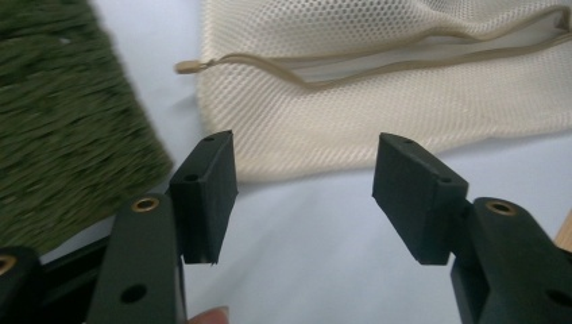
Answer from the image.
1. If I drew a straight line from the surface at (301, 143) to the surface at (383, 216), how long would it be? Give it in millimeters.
62 millimeters
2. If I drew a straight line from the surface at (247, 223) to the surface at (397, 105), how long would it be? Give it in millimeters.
129 millimeters
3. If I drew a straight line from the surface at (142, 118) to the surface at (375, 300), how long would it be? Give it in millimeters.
135 millimeters
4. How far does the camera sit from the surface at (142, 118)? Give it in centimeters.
12.5 centimeters
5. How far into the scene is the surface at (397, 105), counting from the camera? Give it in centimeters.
20.2 centimeters
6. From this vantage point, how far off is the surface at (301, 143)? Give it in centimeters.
17.0 centimeters
